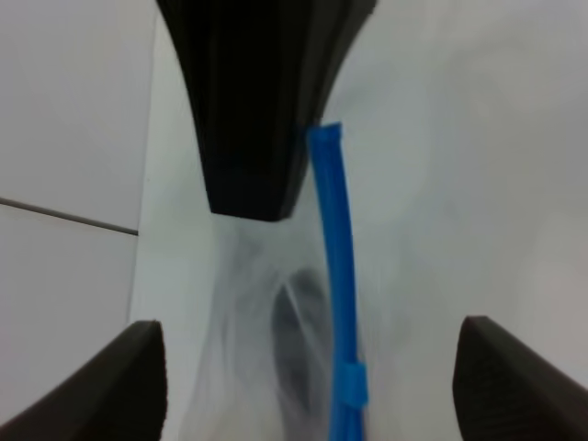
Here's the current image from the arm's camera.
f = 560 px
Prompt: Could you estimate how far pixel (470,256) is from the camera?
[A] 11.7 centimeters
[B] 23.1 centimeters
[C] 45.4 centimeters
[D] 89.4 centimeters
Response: B

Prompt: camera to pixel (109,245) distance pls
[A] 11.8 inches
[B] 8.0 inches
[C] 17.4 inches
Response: C

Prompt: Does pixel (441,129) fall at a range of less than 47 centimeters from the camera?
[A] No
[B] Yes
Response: B

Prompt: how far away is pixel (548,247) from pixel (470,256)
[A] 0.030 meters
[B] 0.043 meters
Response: A

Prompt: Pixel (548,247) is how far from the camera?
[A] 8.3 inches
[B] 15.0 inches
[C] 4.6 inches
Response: A

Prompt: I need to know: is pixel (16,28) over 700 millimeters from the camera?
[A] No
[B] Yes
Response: A

